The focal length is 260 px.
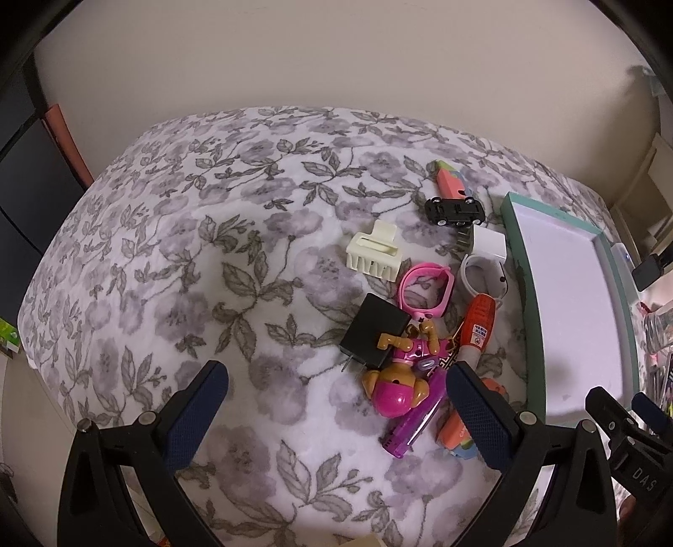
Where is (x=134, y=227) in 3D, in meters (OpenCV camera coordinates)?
(-0.315, -0.097, 0.308)

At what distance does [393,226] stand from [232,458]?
0.858 feet

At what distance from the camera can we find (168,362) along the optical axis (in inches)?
8.42

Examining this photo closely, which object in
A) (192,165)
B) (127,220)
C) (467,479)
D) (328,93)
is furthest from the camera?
(328,93)

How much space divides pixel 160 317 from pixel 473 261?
347mm

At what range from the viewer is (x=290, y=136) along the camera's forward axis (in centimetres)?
39.0

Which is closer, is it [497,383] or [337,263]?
[497,383]

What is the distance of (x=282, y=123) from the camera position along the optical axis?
1.371ft

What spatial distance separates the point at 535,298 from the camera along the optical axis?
0.204 metres

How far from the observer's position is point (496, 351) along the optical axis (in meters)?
0.212

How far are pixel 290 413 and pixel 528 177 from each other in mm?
520

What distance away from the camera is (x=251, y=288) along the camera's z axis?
0.251 m

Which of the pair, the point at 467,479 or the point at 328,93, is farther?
the point at 328,93

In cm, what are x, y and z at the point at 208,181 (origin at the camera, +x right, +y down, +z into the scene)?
(-19.6, -16.6, 34.1)

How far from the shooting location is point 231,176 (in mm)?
343

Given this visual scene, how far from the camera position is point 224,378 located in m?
0.102

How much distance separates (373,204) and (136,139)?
748mm

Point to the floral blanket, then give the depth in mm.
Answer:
(177, 261), 271 mm
